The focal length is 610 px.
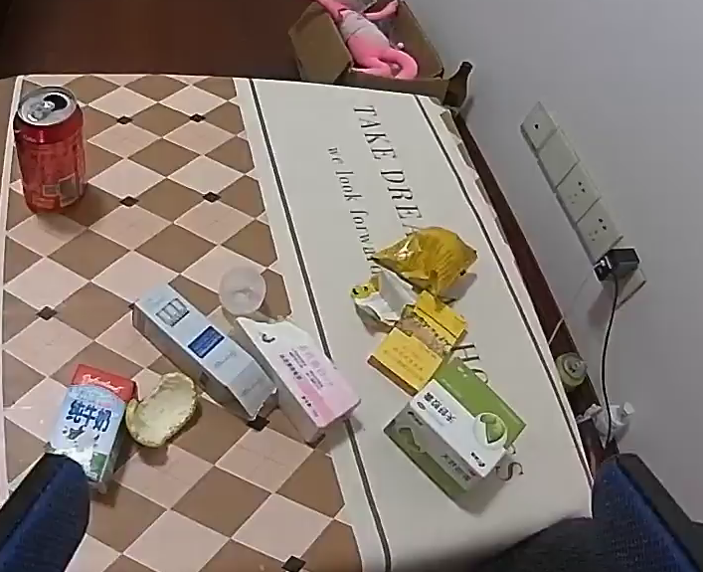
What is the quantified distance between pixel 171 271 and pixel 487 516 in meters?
0.357

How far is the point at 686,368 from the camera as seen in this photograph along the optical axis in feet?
2.870

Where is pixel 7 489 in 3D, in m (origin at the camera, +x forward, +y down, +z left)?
(0.388, 0.155, 0.258)

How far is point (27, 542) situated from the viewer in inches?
3.33

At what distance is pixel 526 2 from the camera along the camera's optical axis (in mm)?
1147

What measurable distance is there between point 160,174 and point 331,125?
0.724 feet

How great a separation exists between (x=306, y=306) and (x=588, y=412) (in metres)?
0.678

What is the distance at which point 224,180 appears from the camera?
61.8cm

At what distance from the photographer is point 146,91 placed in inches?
25.91

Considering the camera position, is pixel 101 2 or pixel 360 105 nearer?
pixel 360 105

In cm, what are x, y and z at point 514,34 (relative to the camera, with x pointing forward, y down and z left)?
(119.9, -53.9, -35.2)

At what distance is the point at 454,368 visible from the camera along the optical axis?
49.9 cm

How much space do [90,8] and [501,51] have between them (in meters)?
1.062

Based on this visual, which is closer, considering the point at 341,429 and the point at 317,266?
the point at 341,429

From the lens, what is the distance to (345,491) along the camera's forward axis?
18.58 inches

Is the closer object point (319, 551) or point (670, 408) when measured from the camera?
point (319, 551)

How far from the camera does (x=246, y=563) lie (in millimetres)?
416

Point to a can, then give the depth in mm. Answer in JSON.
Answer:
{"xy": [52, 152], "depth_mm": 470}
